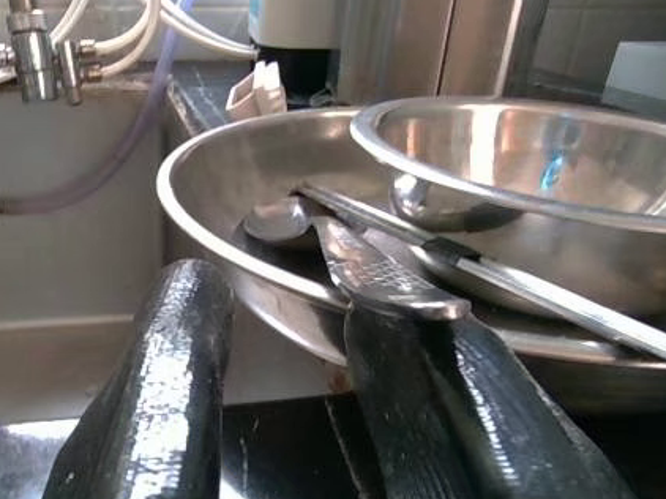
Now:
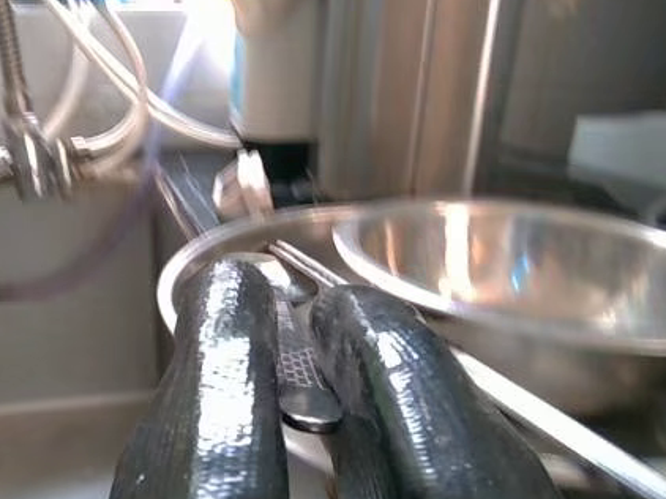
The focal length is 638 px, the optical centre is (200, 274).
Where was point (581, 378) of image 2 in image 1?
[618, 275]
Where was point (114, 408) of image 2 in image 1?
[119, 328]
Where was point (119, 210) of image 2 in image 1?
[128, 123]
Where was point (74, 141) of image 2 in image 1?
[83, 43]
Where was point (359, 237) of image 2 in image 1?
[377, 127]
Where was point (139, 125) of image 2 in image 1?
[151, 29]
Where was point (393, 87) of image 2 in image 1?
out of view
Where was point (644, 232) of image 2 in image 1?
out of view
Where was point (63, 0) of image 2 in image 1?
out of view
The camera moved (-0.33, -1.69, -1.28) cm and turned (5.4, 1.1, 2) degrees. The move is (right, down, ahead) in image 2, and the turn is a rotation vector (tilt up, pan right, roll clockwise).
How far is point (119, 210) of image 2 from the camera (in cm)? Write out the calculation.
In image 1: (128, 123)
Lens distortion: small
With the camera's turn undone = (128, 123) rotated by (-5.4, -1.1, -2) degrees = (113, 188)
Disparity in y = 188 - 210 = -22 px
Pixels from centre = 188 - 274 = -86 px
Depth = (focal length * move down - pixels from centre * move ahead) / disparity = (638 * (-1.69) - (-86) * (-1.28)) / (-22) = (-1078.22 - 110.08) / (-22) = -1188.3 / (-22) = 54.0 cm
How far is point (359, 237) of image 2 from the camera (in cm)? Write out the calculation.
In image 1: (377, 127)
Lens distortion: small
With the camera's turn undone = (377, 127) rotated by (-5.4, -1.1, -2) degrees = (357, 184)
Disparity in y = 184 - 237 = -53 px
Pixels from centre = 184 - 274 = -90 px
Depth = (focal length * move down - pixels from centre * move ahead) / disparity = (638 * (-1.69) - (-90) * (-1.28)) / (-53) = (-1078.22 - 115.2) / (-53) = -1193.42 / (-53) = 22.5 cm
